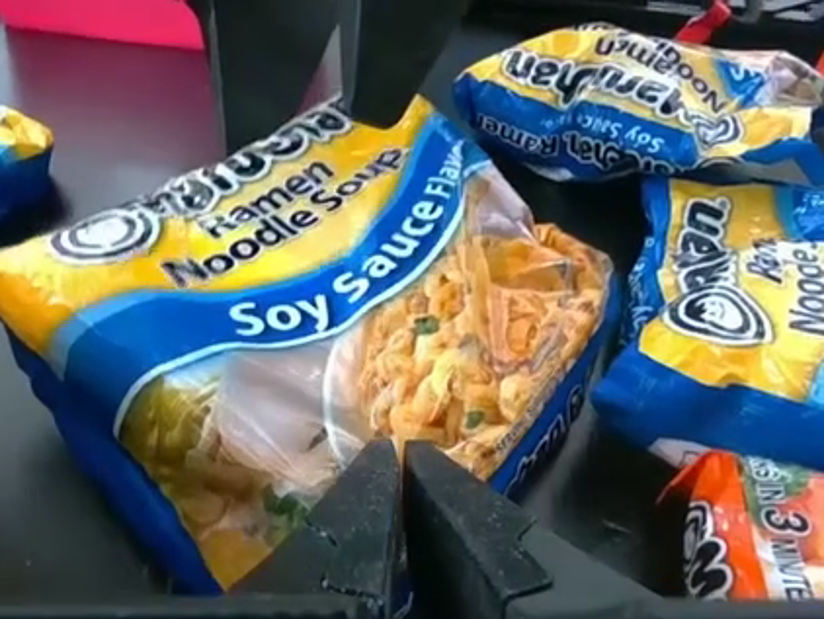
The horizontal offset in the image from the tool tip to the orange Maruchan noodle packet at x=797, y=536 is 6.4 cm to the right.
